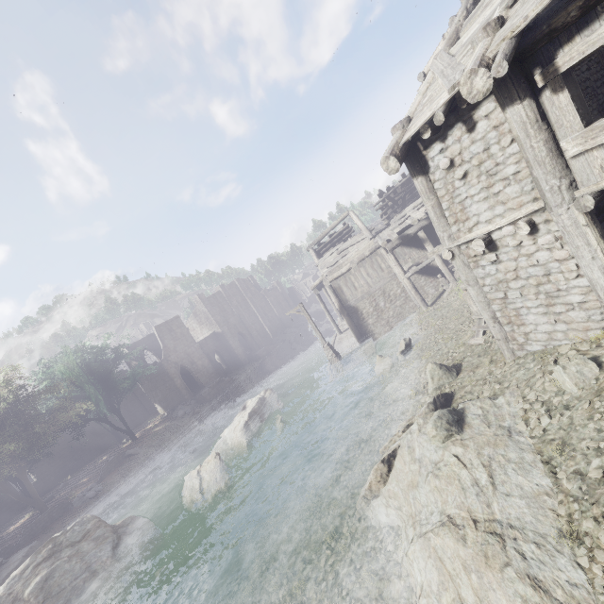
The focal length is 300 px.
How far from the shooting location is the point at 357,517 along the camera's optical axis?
8.19 meters

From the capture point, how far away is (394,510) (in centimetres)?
707

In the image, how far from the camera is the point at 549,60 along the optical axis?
503cm

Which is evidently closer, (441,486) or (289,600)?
(441,486)

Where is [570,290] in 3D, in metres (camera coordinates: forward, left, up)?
(6.30, -5.60, 0.25)

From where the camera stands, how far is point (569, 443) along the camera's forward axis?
5.13 m

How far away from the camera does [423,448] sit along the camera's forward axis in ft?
23.8

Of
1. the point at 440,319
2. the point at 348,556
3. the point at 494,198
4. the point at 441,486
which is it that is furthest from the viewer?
the point at 440,319

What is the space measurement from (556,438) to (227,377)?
41136mm

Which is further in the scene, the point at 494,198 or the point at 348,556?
the point at 348,556

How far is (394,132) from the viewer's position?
25.6ft

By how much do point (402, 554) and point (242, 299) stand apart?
1874 inches

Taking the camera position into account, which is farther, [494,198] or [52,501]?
[52,501]

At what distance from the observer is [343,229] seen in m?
28.1

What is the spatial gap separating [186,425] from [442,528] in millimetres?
30323

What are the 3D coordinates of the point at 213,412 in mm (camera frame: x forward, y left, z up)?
(31188, 9113, -11452)

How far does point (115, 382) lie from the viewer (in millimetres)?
31094

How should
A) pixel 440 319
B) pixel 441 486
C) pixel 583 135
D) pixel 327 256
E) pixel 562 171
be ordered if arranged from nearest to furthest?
pixel 583 135 → pixel 562 171 → pixel 441 486 → pixel 440 319 → pixel 327 256

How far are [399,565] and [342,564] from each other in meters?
1.80

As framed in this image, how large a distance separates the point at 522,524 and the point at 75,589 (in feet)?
51.4

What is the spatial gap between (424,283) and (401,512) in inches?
693

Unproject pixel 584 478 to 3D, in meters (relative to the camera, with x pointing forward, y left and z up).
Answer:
(4.57, -4.27, -2.66)

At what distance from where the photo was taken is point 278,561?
8938mm
